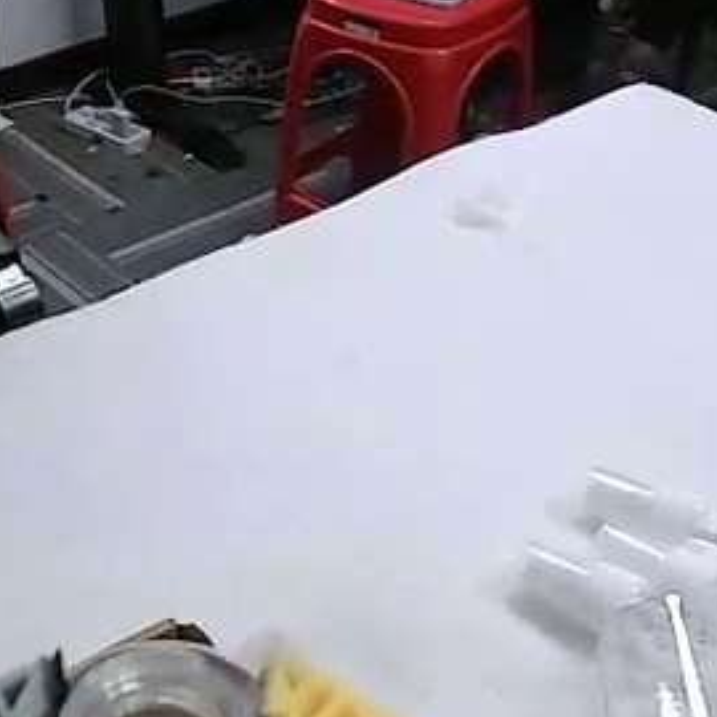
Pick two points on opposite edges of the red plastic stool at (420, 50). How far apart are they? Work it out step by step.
True size ~ 36.8 cm
Endpoints: (285, 106), (528, 6)
Size in the image = sqrt((528 - 285)**2 + (106 - 6)**2) = 263 px
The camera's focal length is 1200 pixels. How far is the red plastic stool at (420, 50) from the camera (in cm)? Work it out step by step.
Depth = focal length * true size / size in the image = 1200 * 36.8 / 263 = 167.9 cm
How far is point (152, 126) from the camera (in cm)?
223.7
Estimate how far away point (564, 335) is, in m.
0.521
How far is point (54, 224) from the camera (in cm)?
201.8
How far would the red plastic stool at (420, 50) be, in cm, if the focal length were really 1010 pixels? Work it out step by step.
Depth = focal length * true size / size in the image = 1010 * 36.8 / 263 = 141.3 cm
